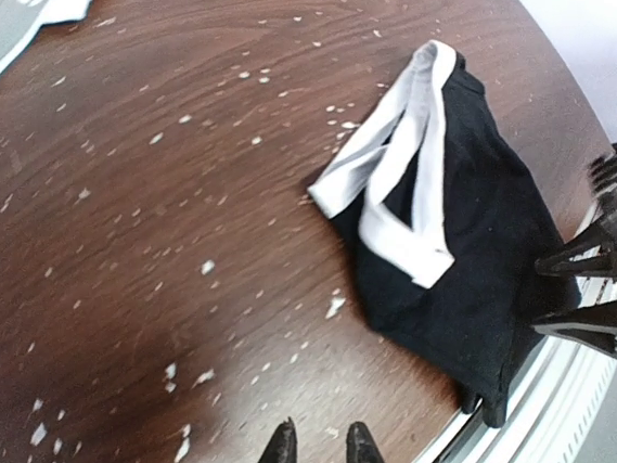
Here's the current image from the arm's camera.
<question>What's the depth of the point at x=616, y=144 in this frame? (in centimetres) Tell me briefly.</question>
<answer>Close to 46.2 cm.</answer>
<question>From the camera, how far is the point at x=466, y=246? (in centimetres) Answer in a sentence.</question>
<answer>That's 21.4 cm.</answer>
<question>Is the point at x=614, y=371 or the point at x=165, y=434 the nearer one? Tell me briefly.</question>
<answer>The point at x=165, y=434, by the look of it.</answer>
